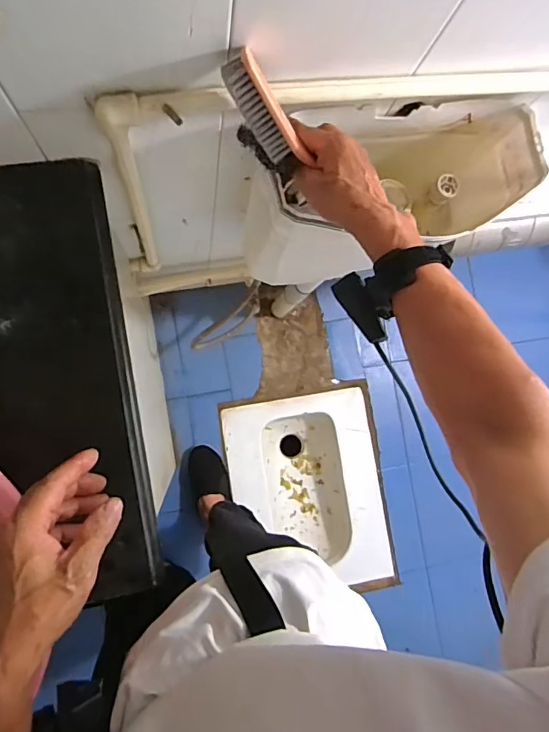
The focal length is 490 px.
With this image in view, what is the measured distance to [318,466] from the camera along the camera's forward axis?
1497 mm

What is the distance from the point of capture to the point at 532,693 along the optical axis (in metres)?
0.201

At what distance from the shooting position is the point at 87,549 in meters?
0.352

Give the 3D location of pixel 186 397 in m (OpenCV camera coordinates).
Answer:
(-0.240, 0.085, 1.339)

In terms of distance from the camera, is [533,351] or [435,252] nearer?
[435,252]

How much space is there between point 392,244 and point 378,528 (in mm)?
1129

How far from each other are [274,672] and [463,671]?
14.5cm

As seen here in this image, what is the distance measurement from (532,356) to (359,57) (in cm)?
139.9

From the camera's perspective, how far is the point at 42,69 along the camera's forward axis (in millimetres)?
427

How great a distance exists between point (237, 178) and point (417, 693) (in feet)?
2.101

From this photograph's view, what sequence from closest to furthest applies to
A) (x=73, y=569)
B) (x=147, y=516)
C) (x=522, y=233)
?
1. (x=73, y=569)
2. (x=147, y=516)
3. (x=522, y=233)

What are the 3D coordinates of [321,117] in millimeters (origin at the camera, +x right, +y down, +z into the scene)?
(52, -277, 548)

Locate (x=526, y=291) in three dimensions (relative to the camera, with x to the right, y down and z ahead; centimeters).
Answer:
(79.6, -23.5, 155.1)

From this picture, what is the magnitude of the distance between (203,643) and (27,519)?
0.175 m

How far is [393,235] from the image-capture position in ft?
1.429

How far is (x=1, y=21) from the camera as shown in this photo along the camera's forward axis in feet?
1.208

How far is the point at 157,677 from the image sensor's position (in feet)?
1.264

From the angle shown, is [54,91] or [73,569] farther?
[54,91]

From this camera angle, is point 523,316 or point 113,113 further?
point 523,316

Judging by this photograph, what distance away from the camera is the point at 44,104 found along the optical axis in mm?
470

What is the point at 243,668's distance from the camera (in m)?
0.349

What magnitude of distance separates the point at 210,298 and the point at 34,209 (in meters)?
0.767

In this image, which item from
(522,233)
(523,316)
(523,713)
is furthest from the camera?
(523,316)
